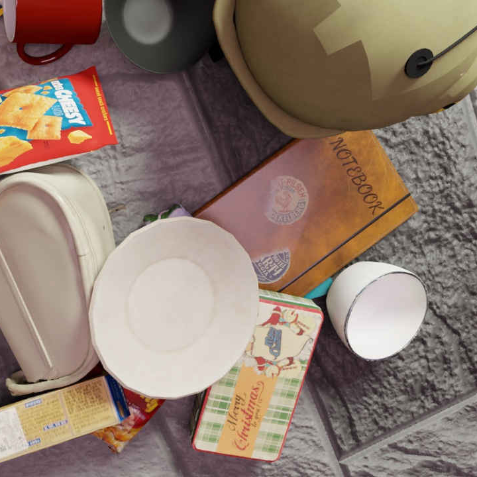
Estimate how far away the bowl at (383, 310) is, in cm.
71.7
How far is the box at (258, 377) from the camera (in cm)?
71.9
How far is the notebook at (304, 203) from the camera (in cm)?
72.2
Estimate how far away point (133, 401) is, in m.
0.693
